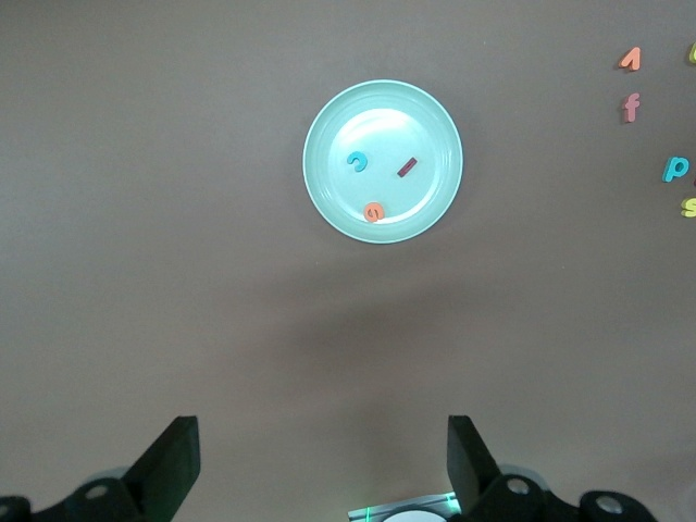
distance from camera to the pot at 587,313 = no pot in view
